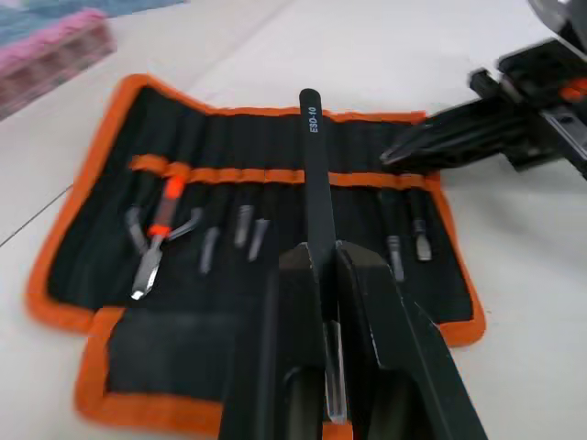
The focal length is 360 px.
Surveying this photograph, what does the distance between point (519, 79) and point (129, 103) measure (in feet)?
0.774

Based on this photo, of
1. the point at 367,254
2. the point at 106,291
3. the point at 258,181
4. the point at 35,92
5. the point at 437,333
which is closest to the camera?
the point at 437,333

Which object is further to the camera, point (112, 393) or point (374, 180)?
point (374, 180)

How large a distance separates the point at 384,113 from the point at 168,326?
0.196m

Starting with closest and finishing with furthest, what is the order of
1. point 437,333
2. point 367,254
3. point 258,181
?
point 437,333
point 367,254
point 258,181

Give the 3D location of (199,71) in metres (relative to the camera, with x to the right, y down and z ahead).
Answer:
(-0.075, -0.119, 0.289)

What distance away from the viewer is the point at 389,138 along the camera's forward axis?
236 millimetres

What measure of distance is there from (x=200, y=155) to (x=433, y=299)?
0.513 feet

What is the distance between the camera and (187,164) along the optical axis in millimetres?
217

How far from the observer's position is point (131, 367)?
142 millimetres

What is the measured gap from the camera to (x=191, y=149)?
224 mm

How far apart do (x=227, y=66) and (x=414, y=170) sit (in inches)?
7.08

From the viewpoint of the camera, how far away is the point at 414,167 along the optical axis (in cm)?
21.2

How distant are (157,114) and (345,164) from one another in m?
0.131

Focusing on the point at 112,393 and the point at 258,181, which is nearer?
the point at 112,393

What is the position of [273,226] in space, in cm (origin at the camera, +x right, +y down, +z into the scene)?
(-1.0, 0.4, 18.8)

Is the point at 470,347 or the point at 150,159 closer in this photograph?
the point at 470,347

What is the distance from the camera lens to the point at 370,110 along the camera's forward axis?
0.837 feet

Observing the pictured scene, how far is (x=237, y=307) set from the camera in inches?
6.22

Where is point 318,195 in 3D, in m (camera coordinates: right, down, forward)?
(0.008, -0.008, 0.116)

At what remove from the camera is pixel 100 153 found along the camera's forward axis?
8.53 inches

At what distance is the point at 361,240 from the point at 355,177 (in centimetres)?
4.5

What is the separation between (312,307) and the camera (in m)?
0.065
